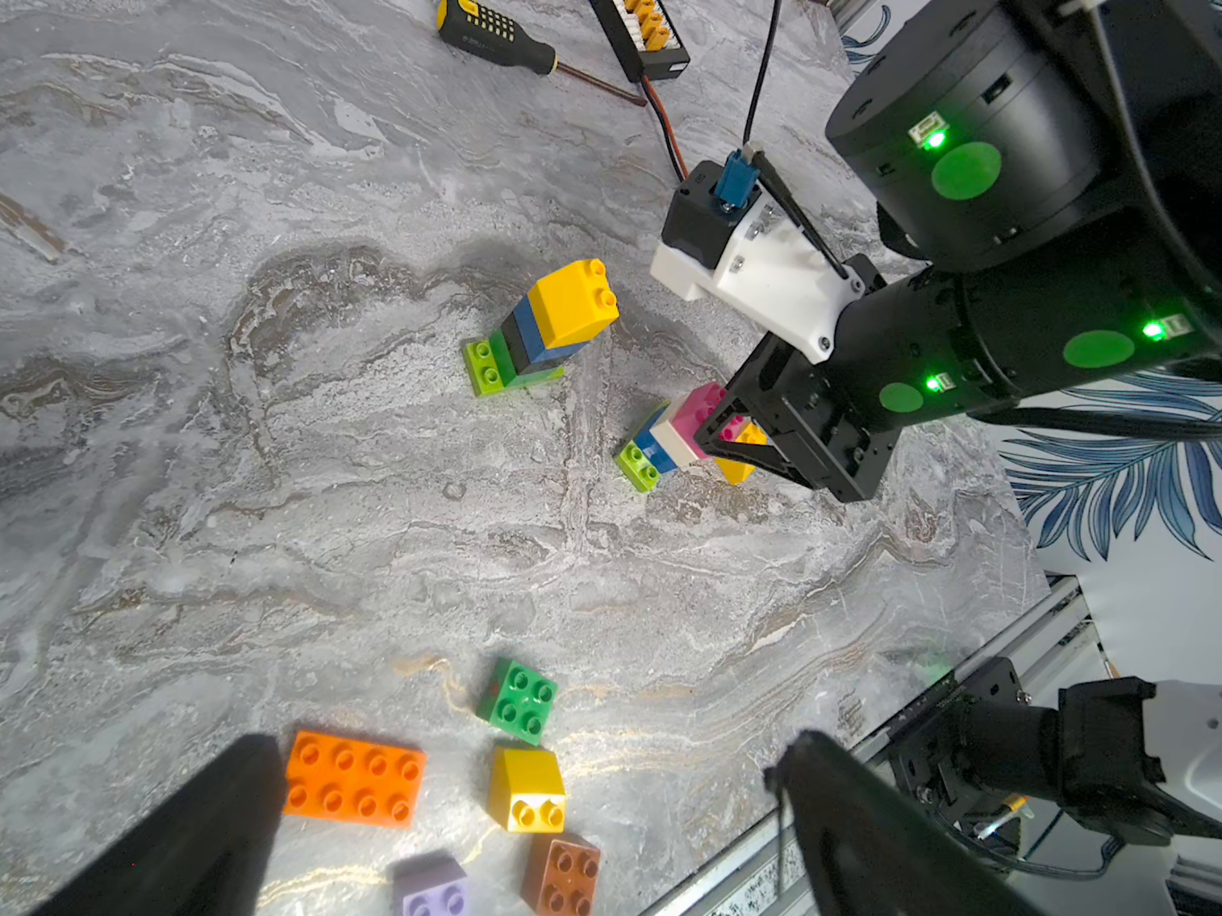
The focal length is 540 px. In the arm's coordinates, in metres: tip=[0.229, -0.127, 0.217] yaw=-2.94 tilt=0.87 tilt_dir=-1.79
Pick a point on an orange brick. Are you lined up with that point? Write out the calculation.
Orange brick: at (357, 780)
Where the gripper would land, going straight down: (355, 681)
Gap right in the image ≈ 0.003 m
Gap up in the image ≈ -0.040 m
Image right, in the arm's axes = (cos(yaw), sin(yaw)) = (cos(-2.94), sin(-2.94)) = (-0.980, -0.200)
Image up, in the arm's axes = (-sin(yaw), cos(yaw)) = (0.200, -0.980)
Move = gap right × image right + gap up × image up = 0.003 × (-0.980, -0.200) + (-0.040) × (0.200, -0.980) = (-0.011, 0.039) m
Target = tip + move = (0.229, -0.127) + (-0.011, 0.039) = (0.218, -0.088) m
Distance to move = √((-0.011)² + 0.039²) = 0.041 m
Lined up (within 0.02 m)? 0.041 ≥ 0.02, so no
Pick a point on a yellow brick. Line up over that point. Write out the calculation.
Yellow brick: at (524, 784)
Where the gripper would land, going straight down: (355, 681)
Gap right in the image ≈ 0.084 m
Gap up in the image ≈ -0.047 m
Image right, in the arm's axes = (cos(yaw), sin(yaw)) = (cos(-2.94), sin(-2.94)) = (-0.980, -0.200)
Image up, in the arm's axes = (-sin(yaw), cos(yaw)) = (0.200, -0.980)
Move = gap right × image right + gap up × image up = 0.084 × (-0.980, -0.200) + (-0.047) × (0.200, -0.980) = (-0.092, 0.029) m
Target = tip + move = (0.229, -0.127) + (-0.092, 0.029) = (0.137, -0.098) m
Distance to move = √((-0.092)² + 0.029²) = 0.096 m
Lined up before moving (within 0.02 m)? 0.096 ≥ 0.02, so no
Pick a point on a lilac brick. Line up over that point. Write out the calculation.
Lilac brick: at (444, 895)
Where the gripper would land, going straight down: (355, 681)
Gap right in the image ≈ 0.046 m
Gap up in the image ≈ -0.088 m
Image right, in the arm's axes = (cos(yaw), sin(yaw)) = (cos(-2.94), sin(-2.94)) = (-0.980, -0.200)
Image up, in the arm's axes = (-sin(yaw), cos(yaw)) = (0.200, -0.980)
Move = gap right × image right + gap up × image up = 0.046 × (-0.980, -0.200) + (-0.088) × (0.200, -0.980) = (-0.063, 0.077) m
Target = tip + move = (0.229, -0.127) + (-0.063, 0.077) = (0.166, -0.050) m
Distance to move = √((-0.063)² + 0.077²) = 0.099 m
Lined up before moving (within 0.02 m)? 0.099 ≥ 0.02, so no
